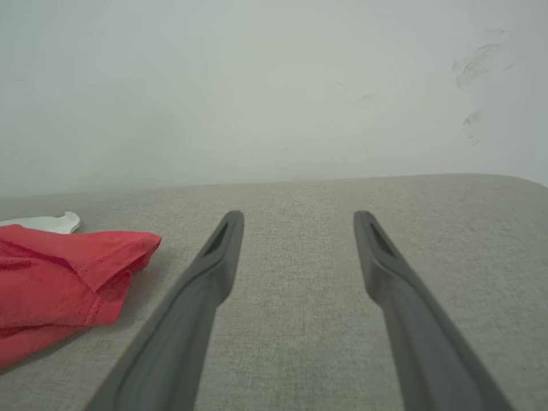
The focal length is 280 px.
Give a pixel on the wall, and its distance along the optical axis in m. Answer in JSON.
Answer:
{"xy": [297, 85], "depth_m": 0.505}

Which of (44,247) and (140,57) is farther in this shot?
(140,57)

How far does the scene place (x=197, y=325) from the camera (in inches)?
2.84

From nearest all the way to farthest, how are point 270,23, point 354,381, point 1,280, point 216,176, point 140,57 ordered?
point 354,381 → point 1,280 → point 270,23 → point 140,57 → point 216,176

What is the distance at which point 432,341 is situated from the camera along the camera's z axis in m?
0.06

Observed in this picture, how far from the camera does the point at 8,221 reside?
37.7cm

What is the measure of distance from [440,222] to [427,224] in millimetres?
15

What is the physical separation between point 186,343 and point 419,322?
0.06 meters

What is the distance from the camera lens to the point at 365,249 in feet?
0.29

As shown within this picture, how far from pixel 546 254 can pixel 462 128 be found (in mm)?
374

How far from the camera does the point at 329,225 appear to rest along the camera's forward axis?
0.28 metres

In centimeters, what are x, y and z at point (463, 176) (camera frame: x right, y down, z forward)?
(27.1, -4.2, 37.5)

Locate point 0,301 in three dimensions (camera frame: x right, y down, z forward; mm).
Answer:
(-167, 59, 175)

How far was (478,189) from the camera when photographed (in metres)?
0.33

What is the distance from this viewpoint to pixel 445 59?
456 millimetres

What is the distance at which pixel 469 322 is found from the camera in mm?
178

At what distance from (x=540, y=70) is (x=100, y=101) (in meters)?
0.83

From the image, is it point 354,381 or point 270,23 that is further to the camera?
point 270,23
